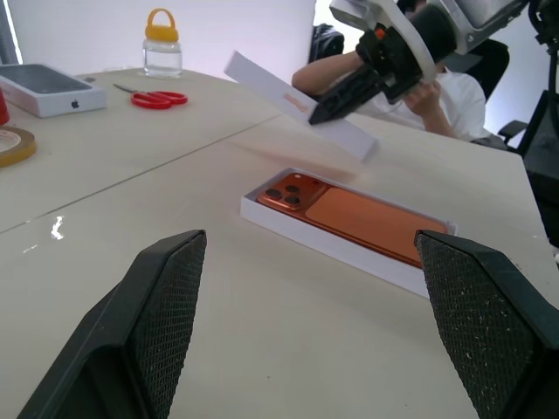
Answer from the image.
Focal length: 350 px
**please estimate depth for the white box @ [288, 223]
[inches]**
About 11.5 inches.

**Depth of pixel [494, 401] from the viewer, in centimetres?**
About 6.7 centimetres.

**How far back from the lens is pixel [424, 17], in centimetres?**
About 29.0 centimetres.

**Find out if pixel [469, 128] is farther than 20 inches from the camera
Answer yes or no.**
Yes.

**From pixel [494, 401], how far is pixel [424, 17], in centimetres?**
About 30.8 centimetres.

